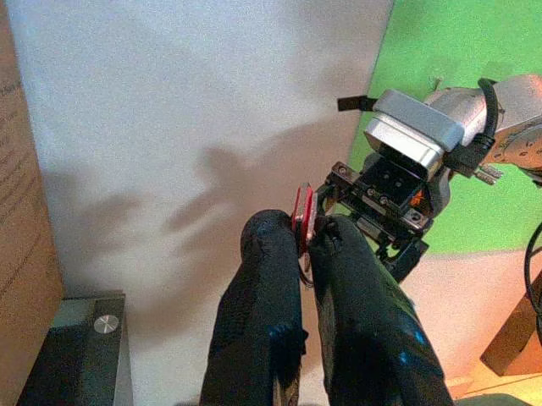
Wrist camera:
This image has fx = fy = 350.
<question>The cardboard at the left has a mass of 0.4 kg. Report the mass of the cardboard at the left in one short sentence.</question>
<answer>The cardboard at the left has a mass of 0.4 kg.</answer>
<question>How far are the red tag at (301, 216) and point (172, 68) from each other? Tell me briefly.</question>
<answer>335 mm</answer>
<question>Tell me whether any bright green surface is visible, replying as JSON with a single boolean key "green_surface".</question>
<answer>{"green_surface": true}</answer>
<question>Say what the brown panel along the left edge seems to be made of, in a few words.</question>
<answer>Brown cardboard</answer>
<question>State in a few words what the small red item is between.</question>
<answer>The two black gripper fingertips</answer>
